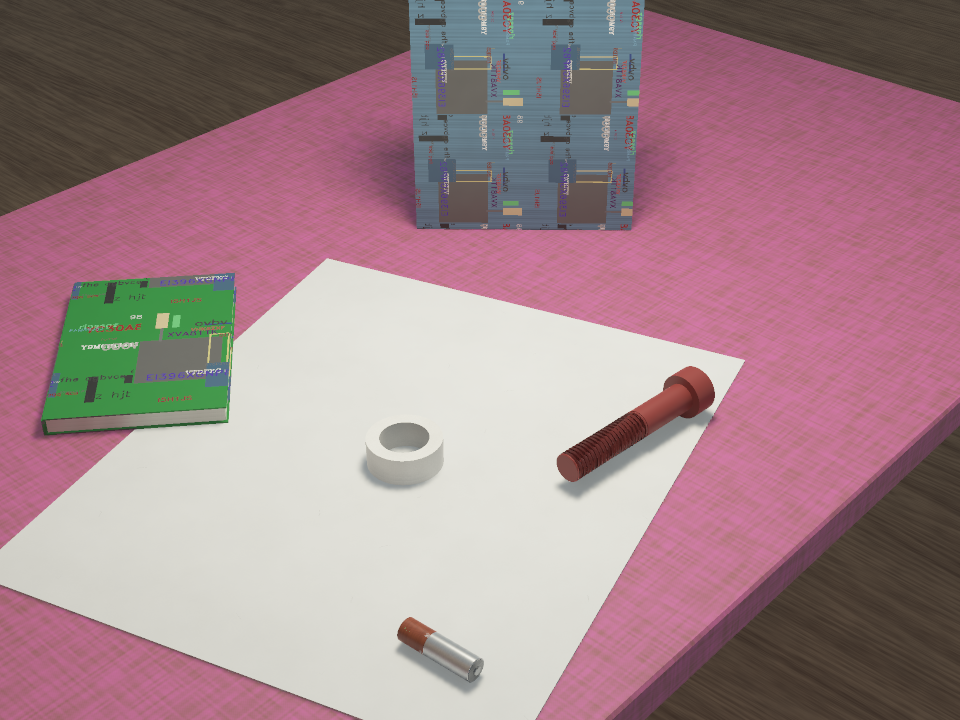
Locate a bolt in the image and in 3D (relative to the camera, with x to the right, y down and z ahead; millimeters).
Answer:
(640, 422), at (102, 40, 927)

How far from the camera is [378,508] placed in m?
0.893

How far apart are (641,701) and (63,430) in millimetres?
427

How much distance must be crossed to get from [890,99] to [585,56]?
431 millimetres

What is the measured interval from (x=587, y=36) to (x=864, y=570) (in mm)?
910

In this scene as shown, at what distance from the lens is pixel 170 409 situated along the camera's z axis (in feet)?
3.145

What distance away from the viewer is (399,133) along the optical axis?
1342mm

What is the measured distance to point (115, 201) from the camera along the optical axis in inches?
48.59

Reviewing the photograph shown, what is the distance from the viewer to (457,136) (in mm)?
1142

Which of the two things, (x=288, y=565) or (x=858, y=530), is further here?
(x=858, y=530)

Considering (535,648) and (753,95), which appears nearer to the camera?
(535,648)

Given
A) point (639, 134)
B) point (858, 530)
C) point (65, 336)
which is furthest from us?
point (858, 530)

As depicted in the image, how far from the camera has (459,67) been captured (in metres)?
1.110

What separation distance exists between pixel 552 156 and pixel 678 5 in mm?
2318

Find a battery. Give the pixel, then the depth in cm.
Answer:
[440, 649], 77.6 cm

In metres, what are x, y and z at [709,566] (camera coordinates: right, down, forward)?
(0.134, 0.121, 0.850)

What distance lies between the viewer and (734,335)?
3.459 ft

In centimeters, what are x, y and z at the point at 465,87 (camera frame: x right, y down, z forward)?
(-1.1, -21.0, 111.9)

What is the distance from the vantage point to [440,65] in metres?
1.109
